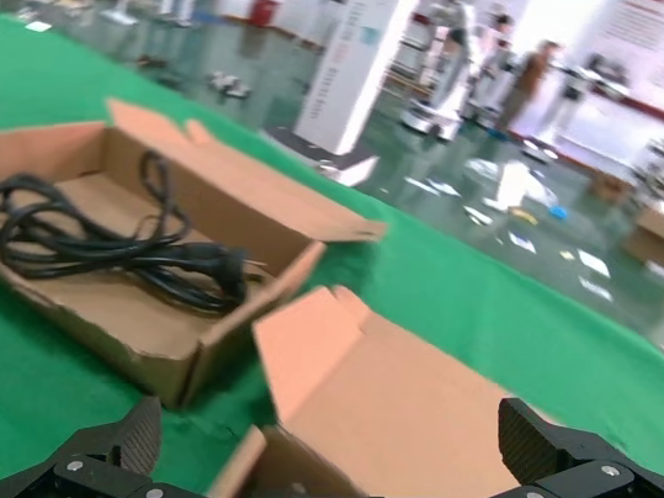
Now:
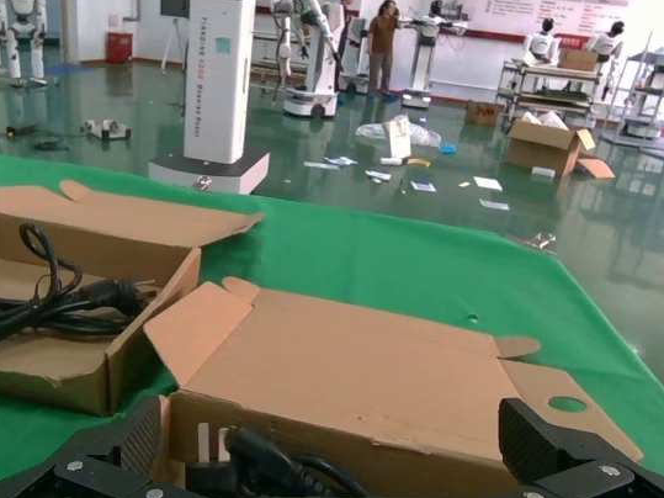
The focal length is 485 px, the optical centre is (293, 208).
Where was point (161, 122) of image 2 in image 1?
[279, 94]
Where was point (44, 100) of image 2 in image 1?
[181, 41]
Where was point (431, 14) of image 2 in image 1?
[587, 67]
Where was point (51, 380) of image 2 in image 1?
[130, 350]
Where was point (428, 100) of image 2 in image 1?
[552, 155]
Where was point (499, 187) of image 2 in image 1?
[606, 272]
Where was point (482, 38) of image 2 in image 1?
[635, 109]
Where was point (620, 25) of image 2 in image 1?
out of view
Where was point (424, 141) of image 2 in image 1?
[537, 196]
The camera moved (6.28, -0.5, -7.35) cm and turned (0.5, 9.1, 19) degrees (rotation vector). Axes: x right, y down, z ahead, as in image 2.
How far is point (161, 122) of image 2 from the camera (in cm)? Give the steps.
Same point in image 1: (279, 94)
Lens distortion: small
Corrected for the turn = (279, 94) rotated by (-0.5, -9.1, -19) degrees = (166, 120)
Parallax in x = 166 - 161 = 5 px, too small to triangulate
Depth by eye ~ 466.4 cm
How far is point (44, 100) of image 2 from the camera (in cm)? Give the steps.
Same point in image 1: (181, 41)
Lens distortion: small
Corrected for the turn = (181, 41) rotated by (-0.5, -9.1, -19) degrees = (46, 97)
Parallax in y = 97 - 100 = -3 px, too small to triangulate
Depth by eye ~ 497.3 cm
